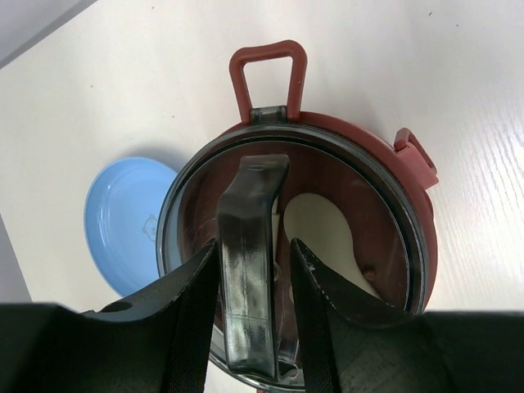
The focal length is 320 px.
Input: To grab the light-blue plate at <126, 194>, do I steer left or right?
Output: left
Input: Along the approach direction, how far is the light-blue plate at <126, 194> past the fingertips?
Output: ~193 millimetres
